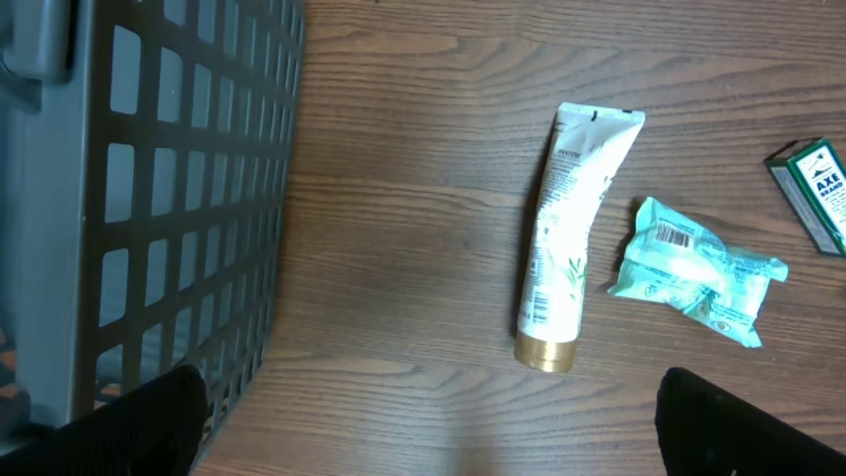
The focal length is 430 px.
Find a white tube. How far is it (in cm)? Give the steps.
Location: (595, 134)
Edges: (527, 364), (602, 109)
Apparent span = sqrt((602 - 527)^2 + (364 - 109)^2) = 266 px
True span ≈ 20.2 cm
Depth = focal length * true span / apparent span = 430 * 20.2 / 266 = 32.7 cm
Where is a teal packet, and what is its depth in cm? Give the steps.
Location: (697, 275)
Edges: (686, 314), (716, 237)
Apparent span = sqrt((716 - 686)^2 + (314 - 237)^2) = 83 px
True span ≈ 6.5 cm
Depth = focal length * true span / apparent span = 430 * 6.5 / 83 = 33.7 cm
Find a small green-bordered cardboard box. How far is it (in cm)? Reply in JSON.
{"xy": [807, 165], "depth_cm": 31.9}
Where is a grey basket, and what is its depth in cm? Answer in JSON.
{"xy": [148, 156], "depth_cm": 15.5}
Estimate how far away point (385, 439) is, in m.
0.40
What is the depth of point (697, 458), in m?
0.08
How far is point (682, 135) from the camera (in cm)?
35.0
